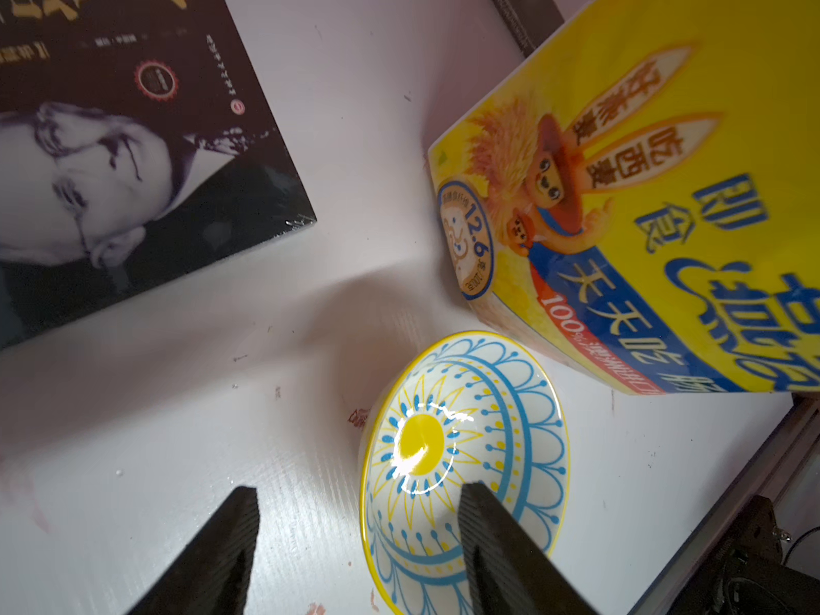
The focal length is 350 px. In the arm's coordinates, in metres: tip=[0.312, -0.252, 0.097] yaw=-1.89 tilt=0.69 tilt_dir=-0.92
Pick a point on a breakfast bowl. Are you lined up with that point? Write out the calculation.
Breakfast bowl: pixel (467, 421)
Spot straight below the gripper: (286, 427)
Error right in the picture: about 0.105 m
Error up in the picture: about -0.005 m
Picture right, in the arm's axes = (cos(yaw), sin(yaw)) = (cos(-1.89), sin(-1.89)) = (-0.314, -0.949)
Picture up, in the arm's axes = (-sin(yaw), cos(yaw)) = (0.949, -0.314)
Move = error right * picture right + error up * picture up = 0.105 * (-0.314, -0.949) + (-0.005) * (0.949, -0.314) = (-0.038, -0.098) m
Goal = tip + move = (0.312, -0.252) + (-0.038, -0.098) = (0.274, -0.350) m
Length of the move = sqrt((-0.038)^2 + (-0.098)^2) = 0.105 m
Lined up (within 0.02 m)? 0.105 >= 0.02, so no
